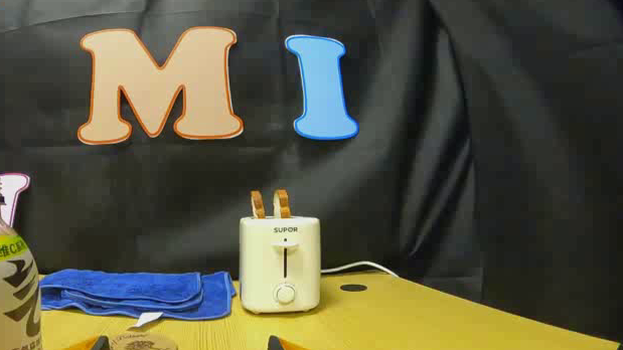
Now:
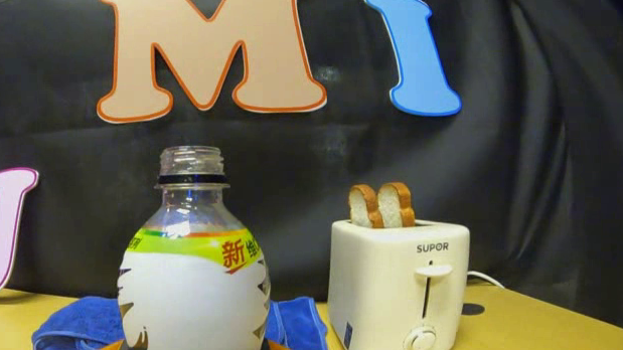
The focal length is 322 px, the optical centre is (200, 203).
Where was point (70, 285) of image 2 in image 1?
[51, 264]
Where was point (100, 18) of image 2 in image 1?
[81, 59]
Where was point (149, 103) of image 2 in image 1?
[114, 130]
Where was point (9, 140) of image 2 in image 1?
[5, 151]
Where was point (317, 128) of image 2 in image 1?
[236, 150]
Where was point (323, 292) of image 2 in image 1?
[237, 267]
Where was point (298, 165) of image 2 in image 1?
[218, 177]
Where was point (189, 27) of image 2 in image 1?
[146, 73]
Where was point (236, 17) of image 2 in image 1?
[180, 66]
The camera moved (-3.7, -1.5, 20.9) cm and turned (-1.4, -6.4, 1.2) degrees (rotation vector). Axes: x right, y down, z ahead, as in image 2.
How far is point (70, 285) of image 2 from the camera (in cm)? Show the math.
In image 1: (51, 264)
Lens distortion: too large to triangulate
Depth ≈ 56.7 cm
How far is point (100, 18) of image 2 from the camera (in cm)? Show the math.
In image 1: (81, 59)
Lens distortion: too large to triangulate
Depth ≈ 50.3 cm
